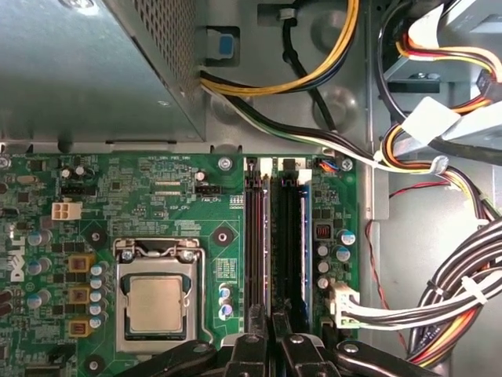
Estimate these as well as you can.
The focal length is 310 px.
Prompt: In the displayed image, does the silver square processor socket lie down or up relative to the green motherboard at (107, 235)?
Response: down

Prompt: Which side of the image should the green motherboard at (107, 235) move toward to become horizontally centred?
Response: right

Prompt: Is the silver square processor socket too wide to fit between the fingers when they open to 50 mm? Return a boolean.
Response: false

